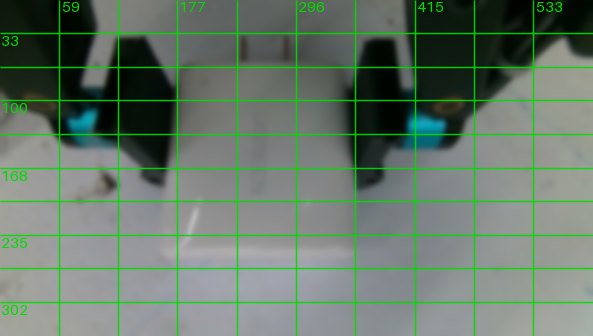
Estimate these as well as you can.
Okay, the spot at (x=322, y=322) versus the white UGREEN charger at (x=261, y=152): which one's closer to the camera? The white UGREEN charger at (x=261, y=152), it seems.
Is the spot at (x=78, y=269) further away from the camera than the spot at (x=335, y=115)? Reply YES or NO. YES.
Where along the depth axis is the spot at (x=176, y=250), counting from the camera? Maybe 6.8cm.
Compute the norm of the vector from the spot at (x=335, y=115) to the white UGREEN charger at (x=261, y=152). I get 1.9cm.
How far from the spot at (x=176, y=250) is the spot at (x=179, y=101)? I get 3.3cm.
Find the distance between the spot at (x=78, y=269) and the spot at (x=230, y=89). It's about 7.2cm.
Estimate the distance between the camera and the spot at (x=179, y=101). About 7.6cm from the camera.
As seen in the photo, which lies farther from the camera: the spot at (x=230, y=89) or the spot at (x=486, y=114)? That's the spot at (x=486, y=114).
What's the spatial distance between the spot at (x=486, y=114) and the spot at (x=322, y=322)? That's roughly 8.6cm.
